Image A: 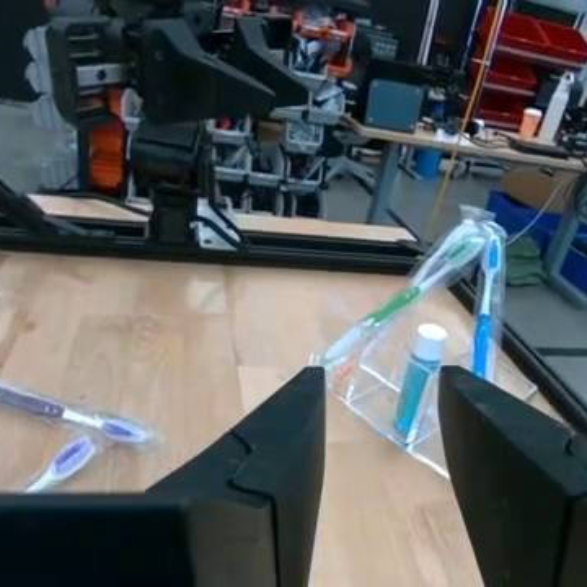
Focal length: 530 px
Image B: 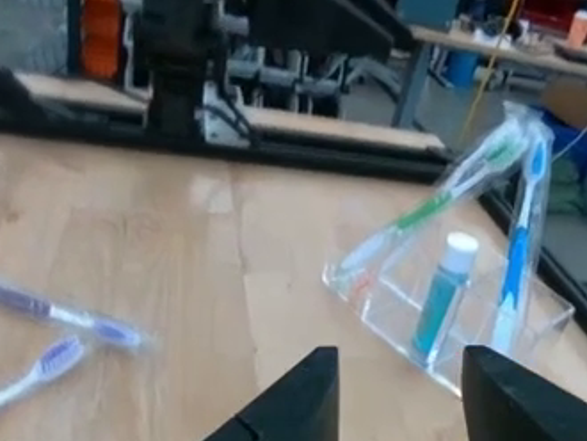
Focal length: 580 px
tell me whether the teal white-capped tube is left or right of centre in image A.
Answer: Right
